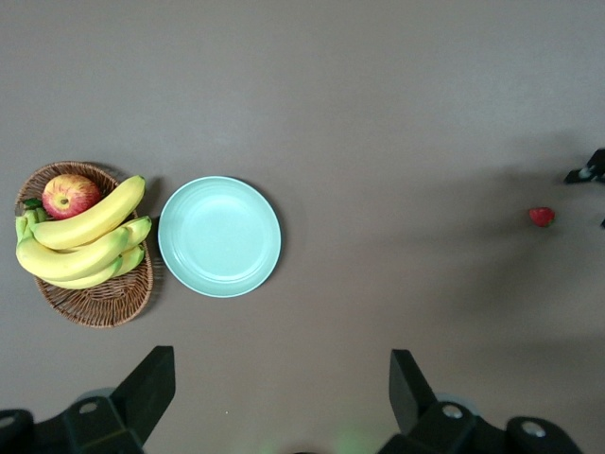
<question>What depth would a depth sensor at the camera report for the plate at pixel (x=220, y=237) (m)? Answer in JSON.</question>
<answer>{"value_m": 0.60}</answer>
<question>Need depth of the basket at pixel (x=99, y=303) from the camera. Report lengths in m. Answer in JSON.</question>
<answer>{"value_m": 0.63}</answer>
<question>Estimate, in the real 3D scene, the distance from the plate at pixel (x=220, y=237) to the basket at pixel (x=99, y=303). Report lengths in m. Answer in JSON.</question>
<answer>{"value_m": 0.24}</answer>
<question>Compute the norm of the vector from the spot at pixel (x=255, y=112) to the spot at pixel (x=423, y=112). Report lengths in m. Answer in JSON.</question>
<answer>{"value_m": 0.26}</answer>
<question>Between the spot at pixel (x=270, y=397) and the spot at pixel (x=423, y=112), what's closest to the camera? Answer in JSON.</question>
<answer>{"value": "spot at pixel (x=423, y=112)"}</answer>
<question>In this photo, does the spot at pixel (x=540, y=437) lie less than 0.18 m from the point the shot was taken from? Answer in JSON.</question>
<answer>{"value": true}</answer>
